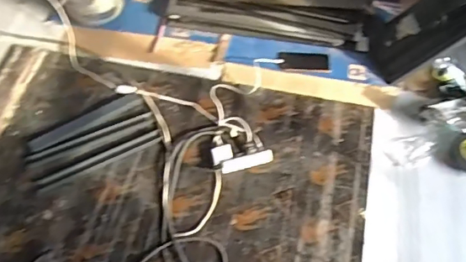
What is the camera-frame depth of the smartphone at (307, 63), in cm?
171.3
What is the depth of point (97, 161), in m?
1.435
